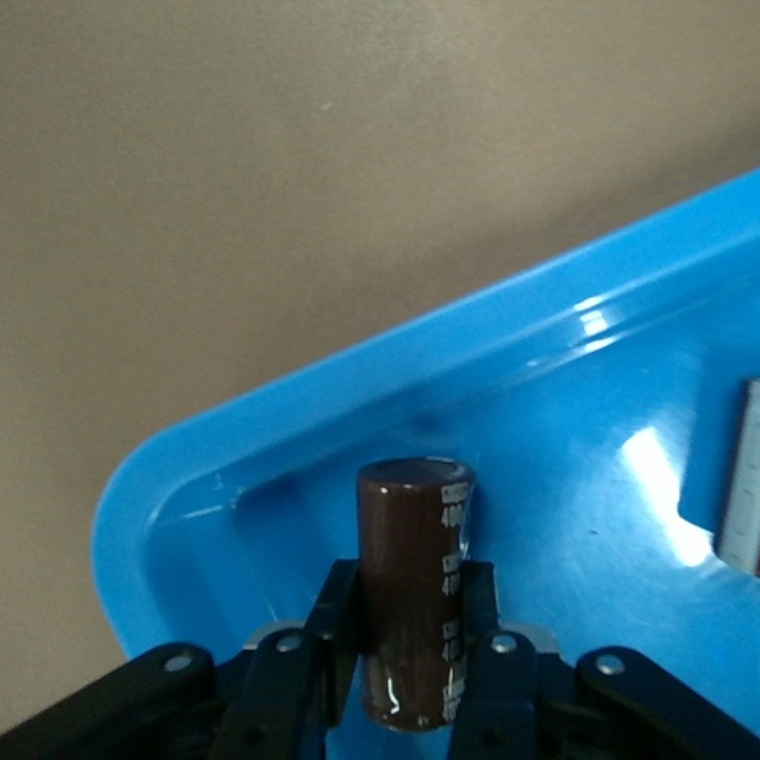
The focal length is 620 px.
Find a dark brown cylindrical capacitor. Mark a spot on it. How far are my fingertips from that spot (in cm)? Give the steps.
Where the fingertips would meet: pixel (411, 618), depth: about 16.4 cm
Dark brown cylindrical capacitor: pixel (410, 499), depth: about 13.8 cm
Ahead = object depth - fingertip depth = 13.8 - 16.4 = -2.6 cm
Right of the fingertips: about 0.2 cm
Down from the fingertips: about -3.7 cm
Distance = sqrt(ahead^2 + right^2 + down^2) = sqrt((-2.6)^2 + 0.2^2 + (-3.7)^2) = 4.5 cm
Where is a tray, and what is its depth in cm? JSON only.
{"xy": [583, 379], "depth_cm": 16.4}
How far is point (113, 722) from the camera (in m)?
0.09
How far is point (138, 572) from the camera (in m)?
0.15
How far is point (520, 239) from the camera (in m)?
0.16
